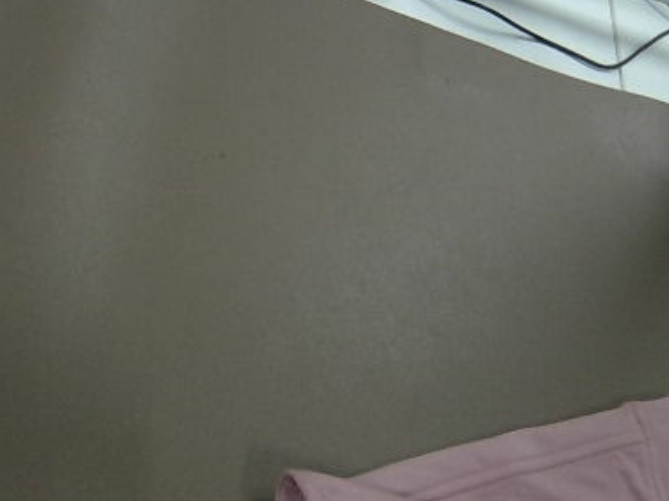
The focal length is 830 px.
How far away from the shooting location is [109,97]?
31.0 cm

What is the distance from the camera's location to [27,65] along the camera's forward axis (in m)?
0.30

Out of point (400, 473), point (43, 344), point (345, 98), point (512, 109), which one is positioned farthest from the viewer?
point (512, 109)

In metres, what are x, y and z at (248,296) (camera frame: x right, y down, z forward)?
(-0.030, 0.016, 0.291)

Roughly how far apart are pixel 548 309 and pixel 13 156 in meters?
0.21

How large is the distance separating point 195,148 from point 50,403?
113mm

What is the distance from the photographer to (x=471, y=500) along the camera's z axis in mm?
285

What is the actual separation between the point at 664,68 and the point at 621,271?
1.133 feet

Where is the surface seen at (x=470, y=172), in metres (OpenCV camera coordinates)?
(0.059, -0.034, 0.364)

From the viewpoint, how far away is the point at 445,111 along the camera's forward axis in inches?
14.85

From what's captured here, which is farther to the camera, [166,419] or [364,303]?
[364,303]

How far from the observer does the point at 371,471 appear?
0.908 feet

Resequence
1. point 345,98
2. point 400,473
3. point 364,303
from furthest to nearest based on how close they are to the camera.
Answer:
point 345,98 → point 364,303 → point 400,473

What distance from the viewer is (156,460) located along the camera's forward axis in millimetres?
251

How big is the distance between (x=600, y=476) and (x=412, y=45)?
20.5 cm

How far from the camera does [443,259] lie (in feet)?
1.09

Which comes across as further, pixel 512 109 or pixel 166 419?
pixel 512 109

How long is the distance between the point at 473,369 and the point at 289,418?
7.7 centimetres

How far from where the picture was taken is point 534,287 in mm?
344

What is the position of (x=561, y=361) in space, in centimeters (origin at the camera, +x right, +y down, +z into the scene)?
(8.8, 4.3, 33.1)

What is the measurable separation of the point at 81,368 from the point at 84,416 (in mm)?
16

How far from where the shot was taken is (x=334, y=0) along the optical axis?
38.6 centimetres

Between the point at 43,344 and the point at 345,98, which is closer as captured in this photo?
the point at 43,344
